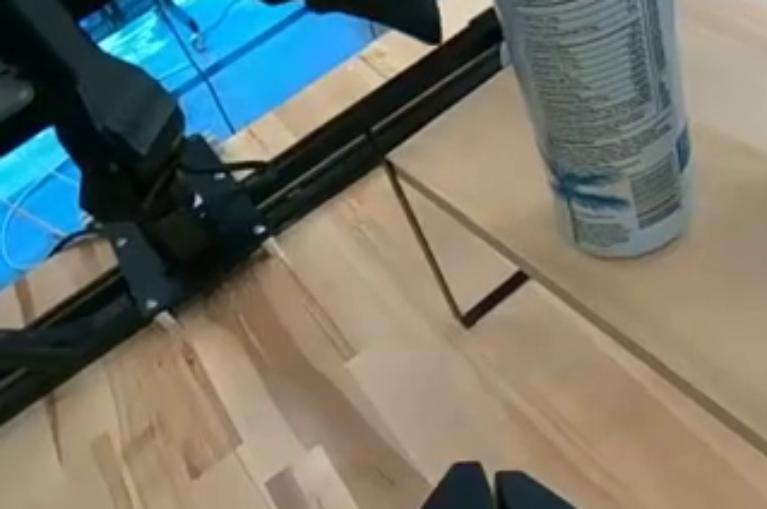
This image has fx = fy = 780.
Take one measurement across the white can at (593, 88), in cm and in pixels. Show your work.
Actual size ≈ 5.3 cm
Edge pixels: (526, 98), (678, 77)
Apparent size = √((678 − 526)² + (98 − 77)²) = 153 px
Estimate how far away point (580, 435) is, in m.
0.46
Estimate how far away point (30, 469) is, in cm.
60.2
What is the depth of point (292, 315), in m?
0.61
